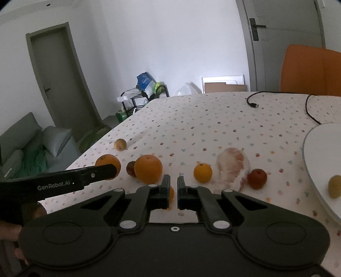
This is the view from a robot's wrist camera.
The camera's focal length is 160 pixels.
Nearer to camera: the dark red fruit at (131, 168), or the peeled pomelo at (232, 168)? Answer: peeled pomelo
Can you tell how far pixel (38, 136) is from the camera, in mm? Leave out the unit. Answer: 1437
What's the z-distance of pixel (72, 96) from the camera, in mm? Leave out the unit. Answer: 2164
